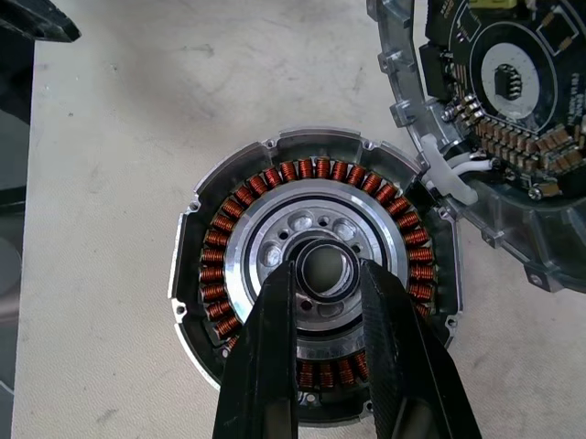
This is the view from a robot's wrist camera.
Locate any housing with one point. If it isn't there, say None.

320,169

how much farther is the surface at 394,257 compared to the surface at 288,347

4.5 centimeters

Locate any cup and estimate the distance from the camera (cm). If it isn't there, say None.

None

